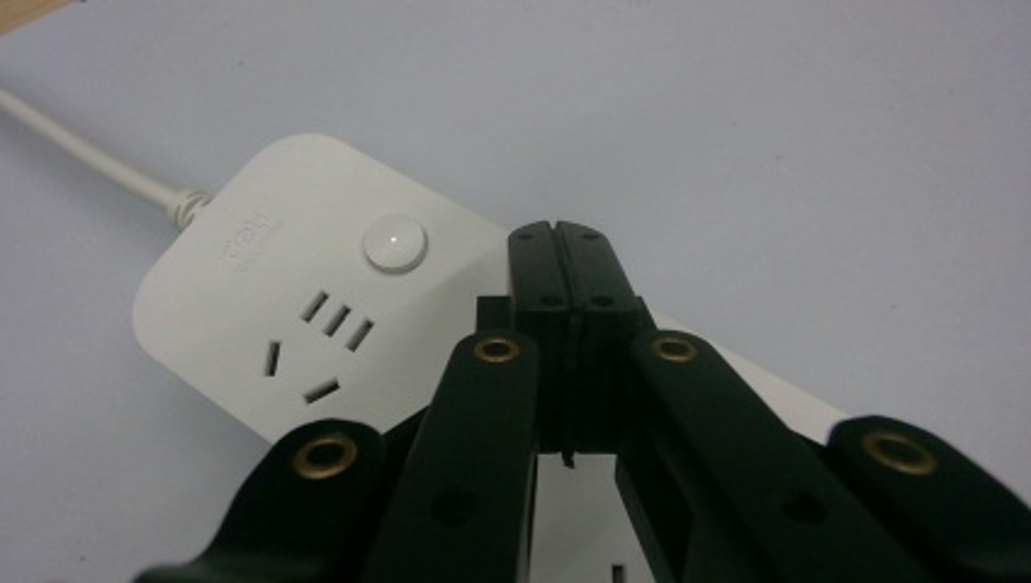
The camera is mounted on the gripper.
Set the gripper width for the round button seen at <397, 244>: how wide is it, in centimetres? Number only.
1.5
